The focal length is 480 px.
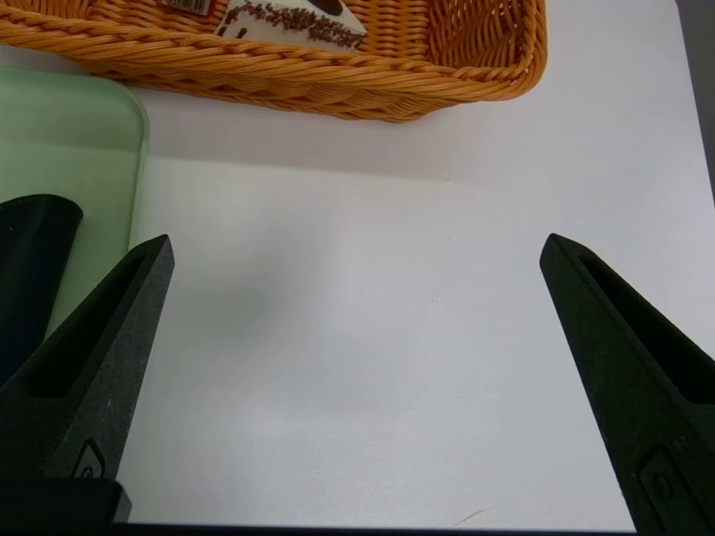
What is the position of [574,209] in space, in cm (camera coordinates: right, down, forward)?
(15.1, -4.1, 35.3)

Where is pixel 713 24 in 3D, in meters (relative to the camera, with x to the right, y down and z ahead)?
(0.423, -0.292, 0.618)

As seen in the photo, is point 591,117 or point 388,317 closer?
point 388,317

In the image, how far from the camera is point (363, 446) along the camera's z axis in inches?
10.81

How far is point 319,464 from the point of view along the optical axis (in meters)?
0.266

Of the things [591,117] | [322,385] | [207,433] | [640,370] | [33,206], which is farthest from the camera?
[591,117]

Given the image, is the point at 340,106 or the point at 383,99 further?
the point at 340,106

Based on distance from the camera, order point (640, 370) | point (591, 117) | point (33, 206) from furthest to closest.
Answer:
point (591, 117), point (33, 206), point (640, 370)

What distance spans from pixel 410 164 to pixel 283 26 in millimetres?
125

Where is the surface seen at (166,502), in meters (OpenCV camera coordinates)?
(-0.100, 0.123, 0.243)

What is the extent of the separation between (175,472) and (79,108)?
223mm

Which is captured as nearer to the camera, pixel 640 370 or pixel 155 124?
pixel 640 370

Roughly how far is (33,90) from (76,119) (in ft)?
0.105

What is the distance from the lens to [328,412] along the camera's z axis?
275mm

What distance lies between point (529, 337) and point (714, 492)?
0.853 feet

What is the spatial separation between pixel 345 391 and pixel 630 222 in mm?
240

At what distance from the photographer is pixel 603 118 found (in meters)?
0.383

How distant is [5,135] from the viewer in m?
0.268

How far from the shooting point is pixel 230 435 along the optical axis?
0.259 m

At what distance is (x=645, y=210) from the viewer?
367mm

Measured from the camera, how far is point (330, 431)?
0.894ft

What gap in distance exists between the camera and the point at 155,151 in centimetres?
29.1

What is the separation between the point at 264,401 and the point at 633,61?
0.389 m
